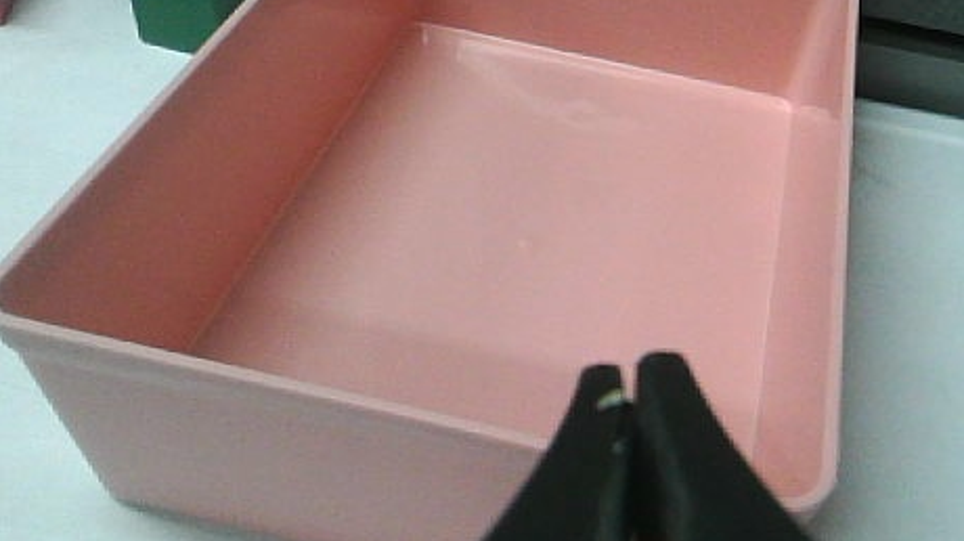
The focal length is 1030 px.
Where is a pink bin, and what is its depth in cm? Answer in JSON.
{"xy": [518, 133], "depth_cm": 51.4}
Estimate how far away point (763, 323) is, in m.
0.440
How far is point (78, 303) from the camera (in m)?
0.325
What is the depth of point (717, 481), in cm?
8.5
